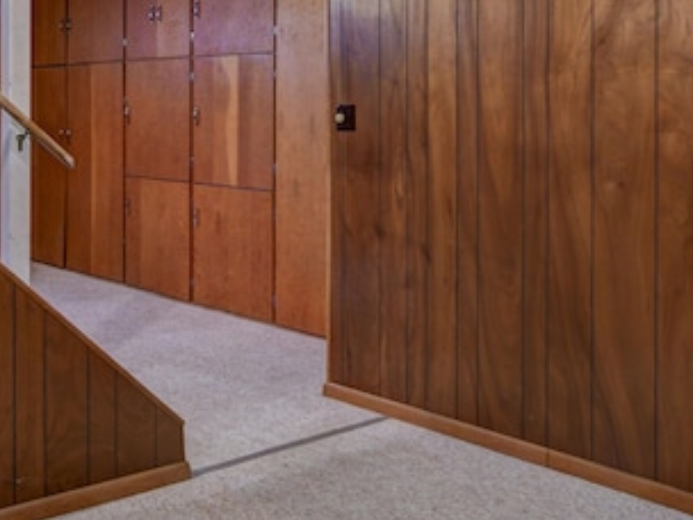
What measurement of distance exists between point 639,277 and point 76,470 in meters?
1.95

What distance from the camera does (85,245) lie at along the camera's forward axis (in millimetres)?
7555

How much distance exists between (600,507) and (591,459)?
266 millimetres

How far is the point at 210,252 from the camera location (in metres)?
6.41

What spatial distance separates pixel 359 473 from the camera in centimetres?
362

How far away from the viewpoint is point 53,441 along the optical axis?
10.1 ft

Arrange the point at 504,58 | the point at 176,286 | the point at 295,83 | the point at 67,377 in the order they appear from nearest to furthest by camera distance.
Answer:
the point at 67,377, the point at 504,58, the point at 295,83, the point at 176,286

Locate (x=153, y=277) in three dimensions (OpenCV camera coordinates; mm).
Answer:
(-1349, 120, 6912)

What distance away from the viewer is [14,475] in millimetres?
3019

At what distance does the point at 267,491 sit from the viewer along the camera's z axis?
11.2 feet

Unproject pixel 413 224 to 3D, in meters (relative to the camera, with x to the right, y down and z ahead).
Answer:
(0.27, -0.15, 4.12)

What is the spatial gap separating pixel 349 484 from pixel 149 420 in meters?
0.72

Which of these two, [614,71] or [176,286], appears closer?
[614,71]

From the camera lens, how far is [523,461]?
3.79m

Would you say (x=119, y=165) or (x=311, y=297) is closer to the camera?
(x=311, y=297)

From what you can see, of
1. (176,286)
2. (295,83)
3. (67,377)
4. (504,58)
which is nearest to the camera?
(67,377)

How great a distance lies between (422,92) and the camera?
402 cm

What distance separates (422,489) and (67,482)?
3.90 feet

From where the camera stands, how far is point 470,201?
390 cm

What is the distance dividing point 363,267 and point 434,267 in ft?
1.31

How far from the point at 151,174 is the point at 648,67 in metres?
4.20

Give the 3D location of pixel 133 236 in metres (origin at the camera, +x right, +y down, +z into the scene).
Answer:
(-1.53, -0.17, 7.07)

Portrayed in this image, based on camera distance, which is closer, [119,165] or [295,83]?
[295,83]
